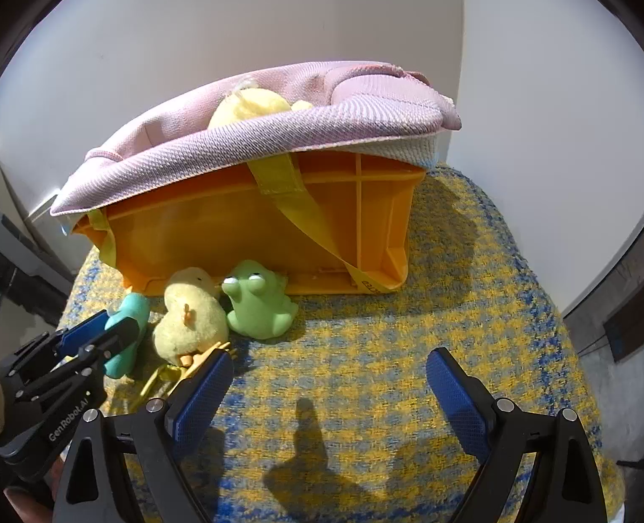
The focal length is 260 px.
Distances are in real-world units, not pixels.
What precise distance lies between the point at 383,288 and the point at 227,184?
12.7 centimetres

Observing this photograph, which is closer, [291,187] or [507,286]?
[291,187]

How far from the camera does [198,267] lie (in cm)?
20.1

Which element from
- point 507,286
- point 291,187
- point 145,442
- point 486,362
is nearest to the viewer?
point 145,442

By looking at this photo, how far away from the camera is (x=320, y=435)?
136 millimetres

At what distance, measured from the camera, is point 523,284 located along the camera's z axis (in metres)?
0.18

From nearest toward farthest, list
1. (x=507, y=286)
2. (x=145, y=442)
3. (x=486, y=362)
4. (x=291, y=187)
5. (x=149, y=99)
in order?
(x=145, y=442) < (x=291, y=187) < (x=486, y=362) < (x=507, y=286) < (x=149, y=99)

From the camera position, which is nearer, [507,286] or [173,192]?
[173,192]

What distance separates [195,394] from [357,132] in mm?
114

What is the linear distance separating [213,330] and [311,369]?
7.1 centimetres

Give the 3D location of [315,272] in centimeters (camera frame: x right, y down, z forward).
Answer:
(-0.5, 0.9, 20.3)

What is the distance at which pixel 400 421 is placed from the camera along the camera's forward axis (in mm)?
134

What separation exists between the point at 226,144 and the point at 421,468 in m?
0.20

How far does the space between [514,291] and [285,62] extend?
40.2 centimetres

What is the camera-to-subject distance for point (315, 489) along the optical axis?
11.3 cm

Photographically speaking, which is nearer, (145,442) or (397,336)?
(145,442)

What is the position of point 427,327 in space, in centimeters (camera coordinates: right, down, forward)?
(7.6, 4.7, 17.1)

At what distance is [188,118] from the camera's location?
21.5cm

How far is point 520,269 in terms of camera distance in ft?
0.61

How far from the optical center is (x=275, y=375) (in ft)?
0.54

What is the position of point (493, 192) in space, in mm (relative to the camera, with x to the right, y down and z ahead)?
(227, -94, 281)

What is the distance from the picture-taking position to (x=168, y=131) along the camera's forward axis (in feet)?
0.69

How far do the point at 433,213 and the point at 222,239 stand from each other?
7.80 inches
